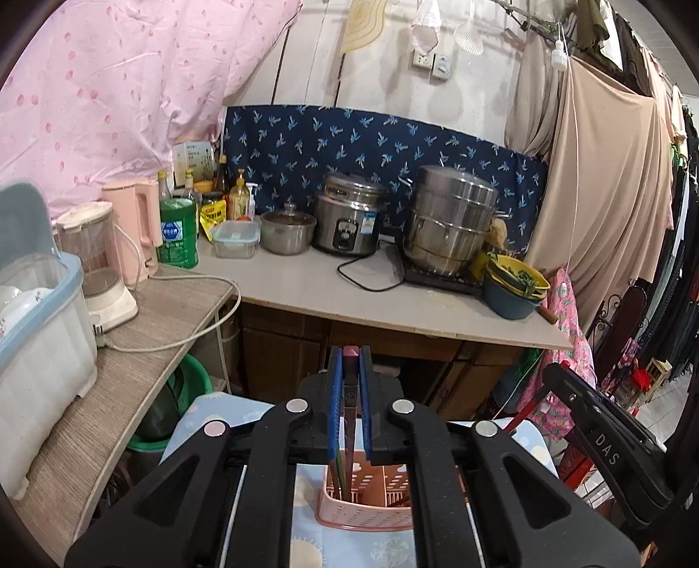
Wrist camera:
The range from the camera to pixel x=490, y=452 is 5.5 centimeters.
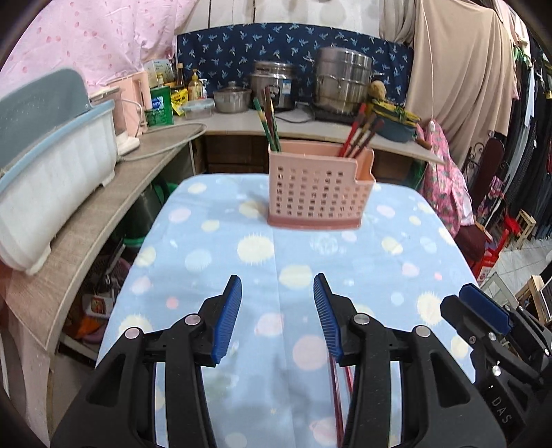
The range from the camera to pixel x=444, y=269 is 32.3 centimeters.
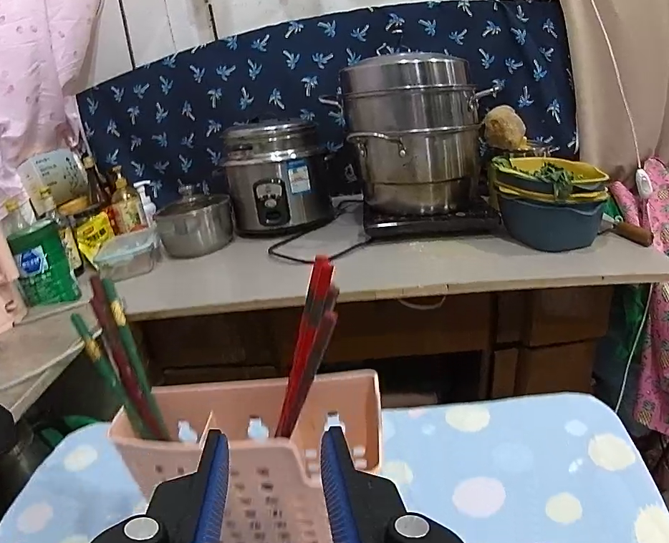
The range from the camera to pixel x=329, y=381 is 30.0 centimeters.
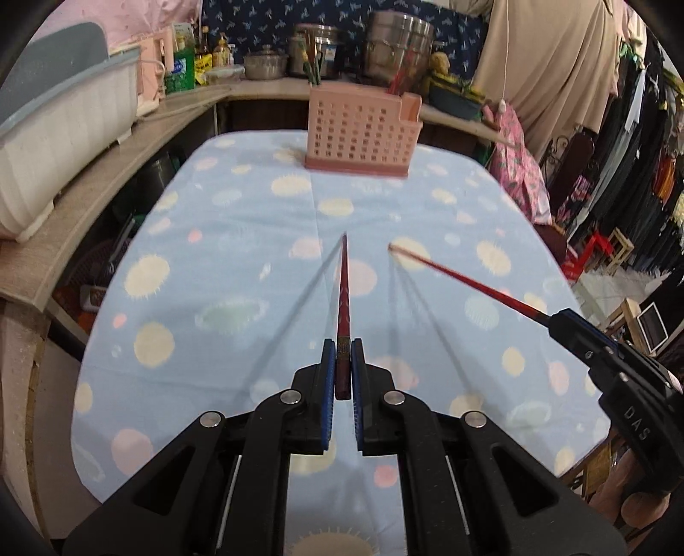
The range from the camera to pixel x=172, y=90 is 57.8 centimeters.
